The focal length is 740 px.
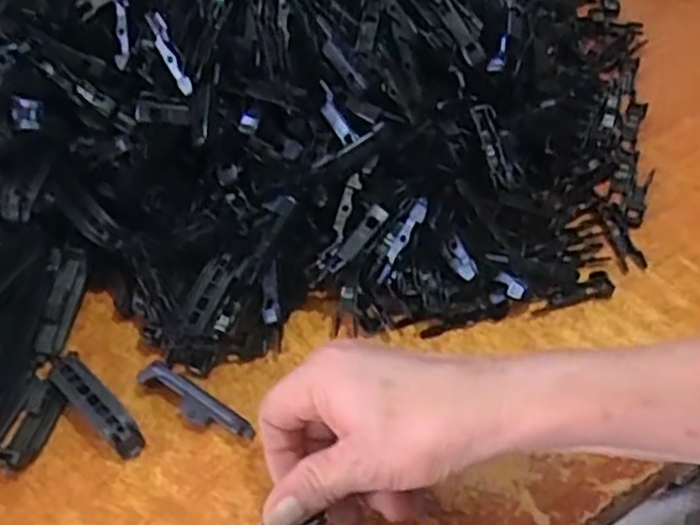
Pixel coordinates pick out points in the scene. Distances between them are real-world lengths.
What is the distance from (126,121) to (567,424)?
328 millimetres

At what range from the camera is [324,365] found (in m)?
0.33

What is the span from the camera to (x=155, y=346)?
438 millimetres

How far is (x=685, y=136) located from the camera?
1.790ft

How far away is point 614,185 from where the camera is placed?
1.660ft

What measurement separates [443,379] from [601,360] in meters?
0.07

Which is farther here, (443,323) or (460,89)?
(460,89)

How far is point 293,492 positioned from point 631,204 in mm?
301

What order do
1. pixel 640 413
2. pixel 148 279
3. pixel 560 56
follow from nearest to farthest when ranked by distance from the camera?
pixel 640 413
pixel 148 279
pixel 560 56

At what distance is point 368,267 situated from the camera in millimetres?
439

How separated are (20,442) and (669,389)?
0.32 m

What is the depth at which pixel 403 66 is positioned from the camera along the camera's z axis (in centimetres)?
47.4

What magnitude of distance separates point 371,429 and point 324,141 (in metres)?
0.21

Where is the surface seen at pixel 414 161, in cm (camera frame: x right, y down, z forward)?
(4.1, -6.4, 46.8)

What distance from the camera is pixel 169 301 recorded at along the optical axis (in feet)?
1.43

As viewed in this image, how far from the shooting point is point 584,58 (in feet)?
1.92

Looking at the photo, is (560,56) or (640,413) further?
(560,56)

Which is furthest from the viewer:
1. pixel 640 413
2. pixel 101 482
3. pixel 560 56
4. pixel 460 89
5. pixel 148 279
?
pixel 560 56

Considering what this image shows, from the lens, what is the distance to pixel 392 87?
465 mm

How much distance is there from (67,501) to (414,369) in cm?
20.1

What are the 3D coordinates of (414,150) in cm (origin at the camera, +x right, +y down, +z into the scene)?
(4.1, -7.1, 47.1)

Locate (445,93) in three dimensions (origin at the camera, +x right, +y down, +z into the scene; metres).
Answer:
(0.062, -0.110, 0.484)

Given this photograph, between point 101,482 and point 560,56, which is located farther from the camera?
point 560,56
